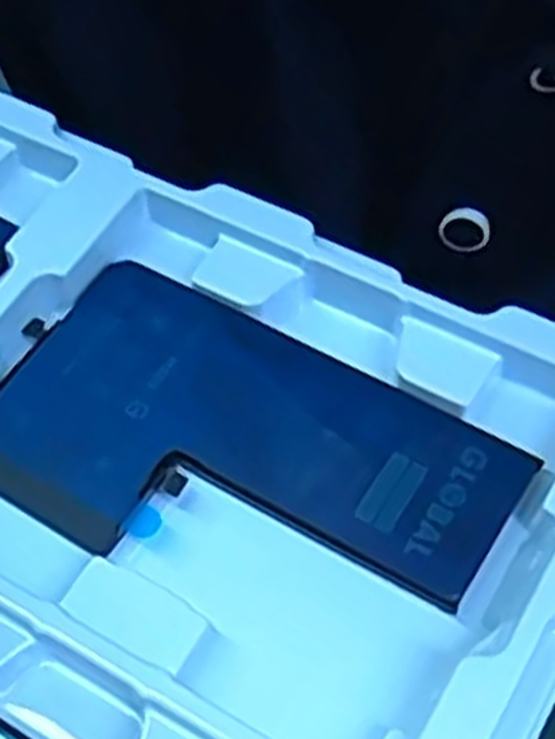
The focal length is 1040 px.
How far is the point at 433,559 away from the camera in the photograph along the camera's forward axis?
0.205 meters

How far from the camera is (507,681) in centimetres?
18.6

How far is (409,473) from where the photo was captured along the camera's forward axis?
21.5 centimetres

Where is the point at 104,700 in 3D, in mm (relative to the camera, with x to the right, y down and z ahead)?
(-34, 65, 198)

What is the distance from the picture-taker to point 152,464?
0.219 m

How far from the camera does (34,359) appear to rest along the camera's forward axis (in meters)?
0.235

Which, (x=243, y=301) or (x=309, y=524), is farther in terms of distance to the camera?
(x=243, y=301)

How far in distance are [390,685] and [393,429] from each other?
54 mm

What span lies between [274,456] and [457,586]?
4.7cm

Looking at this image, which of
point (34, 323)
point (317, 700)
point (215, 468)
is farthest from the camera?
point (34, 323)

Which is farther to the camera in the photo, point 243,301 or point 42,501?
point 243,301

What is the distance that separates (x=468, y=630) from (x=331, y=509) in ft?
0.118

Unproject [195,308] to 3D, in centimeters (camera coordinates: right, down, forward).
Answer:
(-1.9, -1.4, 24.2)

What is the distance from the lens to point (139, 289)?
0.245 m

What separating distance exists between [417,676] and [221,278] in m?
0.102

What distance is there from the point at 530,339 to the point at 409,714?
8.4 centimetres

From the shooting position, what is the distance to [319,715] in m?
0.195

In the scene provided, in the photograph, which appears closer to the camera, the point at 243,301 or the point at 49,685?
the point at 49,685

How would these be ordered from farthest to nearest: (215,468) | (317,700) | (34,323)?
(34,323) > (215,468) > (317,700)

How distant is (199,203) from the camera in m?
0.255

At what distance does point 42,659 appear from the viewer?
0.200m

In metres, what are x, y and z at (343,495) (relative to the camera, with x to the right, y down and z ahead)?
(0.014, 0.026, 0.214)

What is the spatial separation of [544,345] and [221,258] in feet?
0.253
